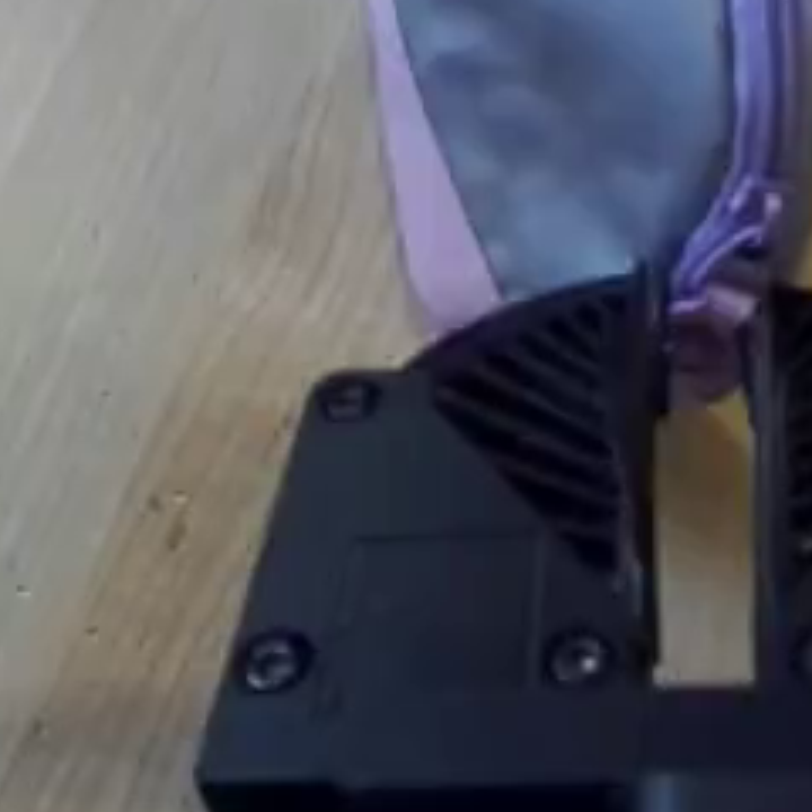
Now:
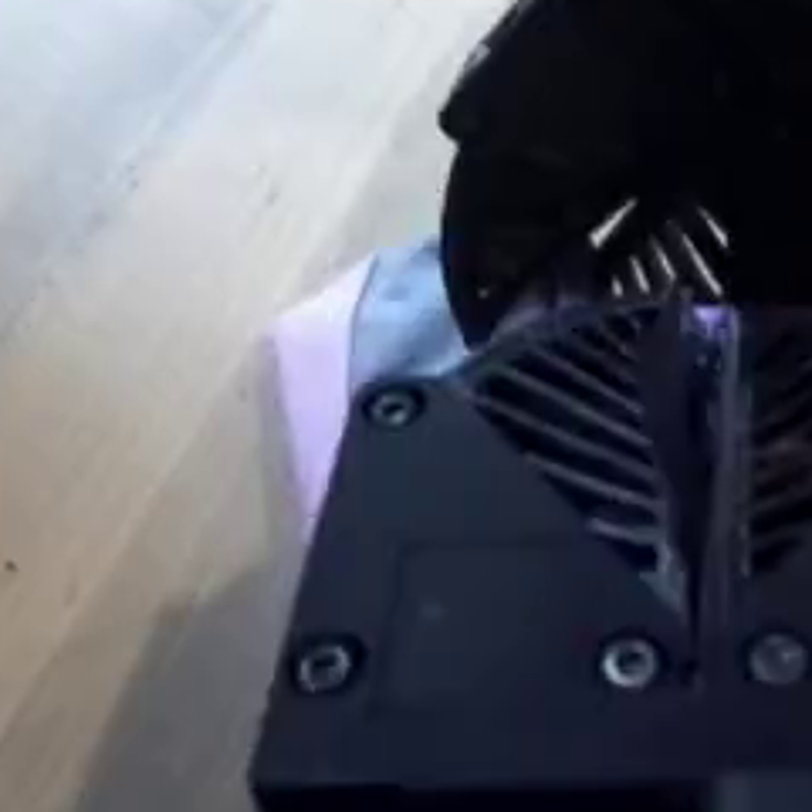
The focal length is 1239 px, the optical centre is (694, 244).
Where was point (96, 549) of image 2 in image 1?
out of view
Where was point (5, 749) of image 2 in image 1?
out of view
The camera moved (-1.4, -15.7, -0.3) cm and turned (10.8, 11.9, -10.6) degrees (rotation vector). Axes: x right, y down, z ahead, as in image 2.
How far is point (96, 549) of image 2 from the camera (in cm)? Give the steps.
In image 1: out of view, so can't triangulate
Depth ≈ 27.8 cm
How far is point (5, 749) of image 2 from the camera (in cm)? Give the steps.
In image 1: out of view, so can't triangulate
Depth ≈ 25.7 cm
